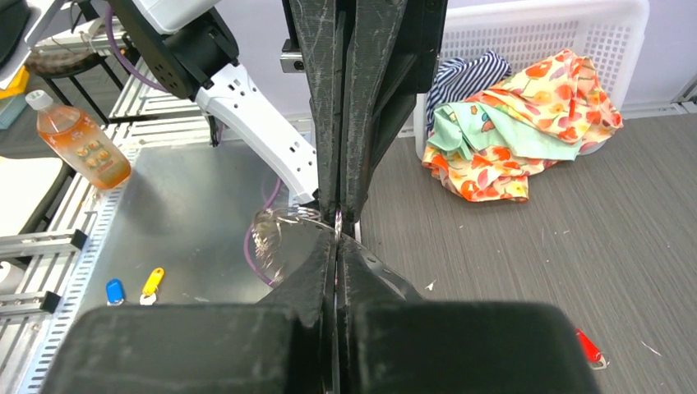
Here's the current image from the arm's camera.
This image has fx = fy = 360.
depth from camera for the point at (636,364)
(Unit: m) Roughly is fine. 0.46 m
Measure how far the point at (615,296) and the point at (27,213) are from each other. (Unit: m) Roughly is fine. 1.59 m
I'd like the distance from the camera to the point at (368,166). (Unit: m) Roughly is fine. 0.14 m
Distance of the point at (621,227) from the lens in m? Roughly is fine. 0.57 m
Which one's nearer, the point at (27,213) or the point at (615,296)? the point at (615,296)
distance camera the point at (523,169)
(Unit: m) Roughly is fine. 0.62 m
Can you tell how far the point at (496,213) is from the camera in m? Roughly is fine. 0.61 m
